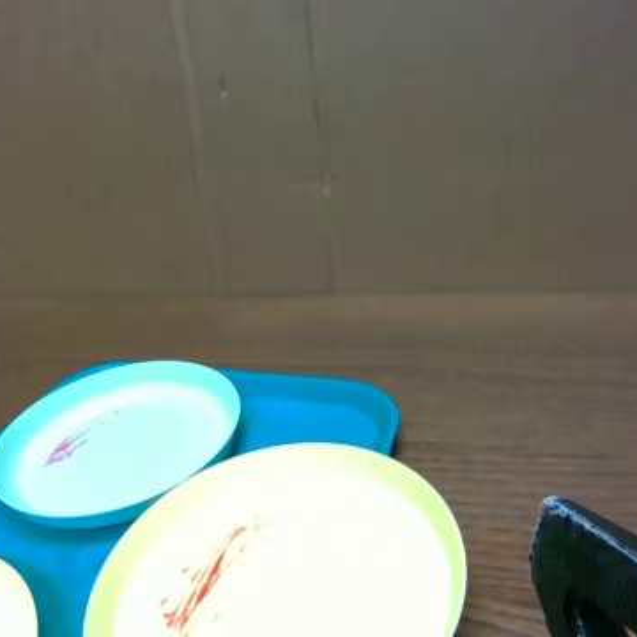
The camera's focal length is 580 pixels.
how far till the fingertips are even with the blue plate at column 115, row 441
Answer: 29.5cm along the approach axis.
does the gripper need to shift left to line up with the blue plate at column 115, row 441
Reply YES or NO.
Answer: YES.
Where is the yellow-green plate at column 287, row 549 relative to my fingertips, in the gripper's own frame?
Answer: Go 1.7cm right, 18.0cm down and 16.5cm forward.
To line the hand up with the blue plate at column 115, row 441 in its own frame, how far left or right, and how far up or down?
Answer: Move the gripper 11.1cm left and 20.4cm down.
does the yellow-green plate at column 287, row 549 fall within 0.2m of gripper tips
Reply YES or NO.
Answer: NO.
